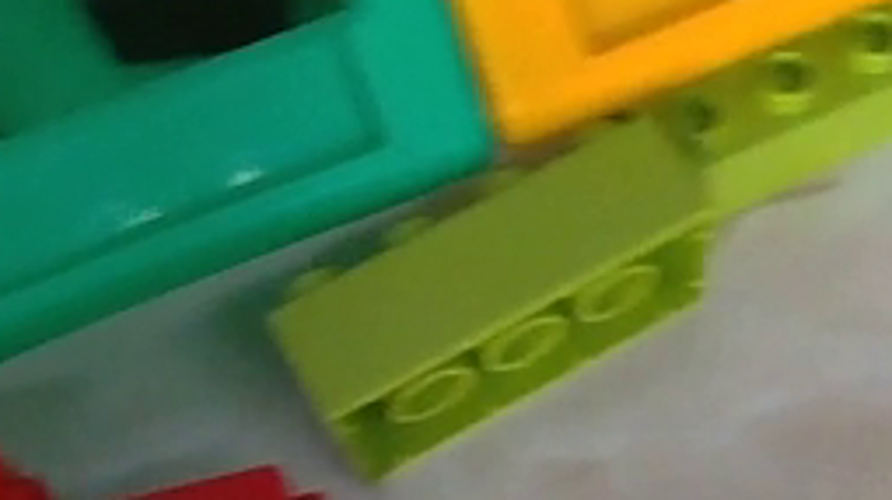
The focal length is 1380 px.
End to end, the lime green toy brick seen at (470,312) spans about 63 millimetres.
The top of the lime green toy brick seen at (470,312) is 32 millimetres above the tabletop.
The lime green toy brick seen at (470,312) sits 193 millimetres from the camera.
